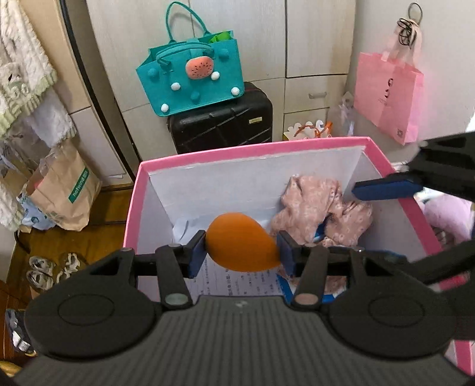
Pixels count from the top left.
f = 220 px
1. Please check if the orange foam egg at pixel 238,243's width goes beyond 1 in. True or false?
True
2. Quick one: depth of the orange foam egg at pixel 238,243 in inches?
5.3
3. Tell me which of the teal bag and the black suitcase sits nearer to the lens.
teal bag
